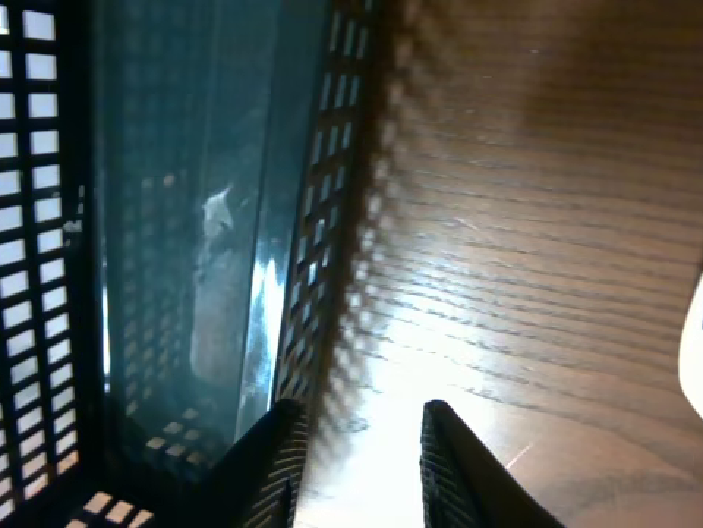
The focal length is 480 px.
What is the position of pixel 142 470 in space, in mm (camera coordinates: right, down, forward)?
(-103, 101, 235)

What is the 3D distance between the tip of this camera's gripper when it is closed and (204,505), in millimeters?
39

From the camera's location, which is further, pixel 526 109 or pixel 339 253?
pixel 339 253

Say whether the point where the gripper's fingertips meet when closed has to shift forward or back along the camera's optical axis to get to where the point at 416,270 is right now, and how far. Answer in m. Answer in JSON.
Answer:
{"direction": "forward", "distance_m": 0.073}

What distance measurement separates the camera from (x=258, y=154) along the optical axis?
6.54 inches

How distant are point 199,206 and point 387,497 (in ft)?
0.476

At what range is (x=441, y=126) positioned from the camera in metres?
0.150

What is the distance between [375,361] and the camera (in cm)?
18.5

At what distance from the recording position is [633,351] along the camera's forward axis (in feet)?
0.508

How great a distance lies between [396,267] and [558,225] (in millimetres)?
56

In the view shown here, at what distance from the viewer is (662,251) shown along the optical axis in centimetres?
14.3

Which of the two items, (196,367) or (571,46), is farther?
(196,367)

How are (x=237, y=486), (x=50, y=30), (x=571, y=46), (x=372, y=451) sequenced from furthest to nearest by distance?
(x=372, y=451) > (x=50, y=30) > (x=571, y=46) > (x=237, y=486)

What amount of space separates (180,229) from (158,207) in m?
0.012

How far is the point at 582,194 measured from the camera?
14.4 centimetres

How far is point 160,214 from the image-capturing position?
187 millimetres

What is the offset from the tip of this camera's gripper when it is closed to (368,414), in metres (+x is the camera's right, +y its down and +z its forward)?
(0.005, 0.027, 0.099)

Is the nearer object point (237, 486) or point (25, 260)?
point (237, 486)

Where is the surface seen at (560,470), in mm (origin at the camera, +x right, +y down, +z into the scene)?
(79, 78, 177)

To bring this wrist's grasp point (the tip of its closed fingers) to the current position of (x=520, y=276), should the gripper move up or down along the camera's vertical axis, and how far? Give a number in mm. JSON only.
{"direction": "up", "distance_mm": 30}

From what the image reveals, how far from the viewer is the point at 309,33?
0.147 metres

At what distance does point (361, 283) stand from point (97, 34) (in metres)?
0.130

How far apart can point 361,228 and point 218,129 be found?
61mm

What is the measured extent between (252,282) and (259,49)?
0.083m

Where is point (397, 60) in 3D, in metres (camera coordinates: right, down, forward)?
(0.014, -0.063, 0.147)

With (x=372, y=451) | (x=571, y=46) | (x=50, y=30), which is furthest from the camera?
(x=372, y=451)

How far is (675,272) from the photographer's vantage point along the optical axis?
0.470ft
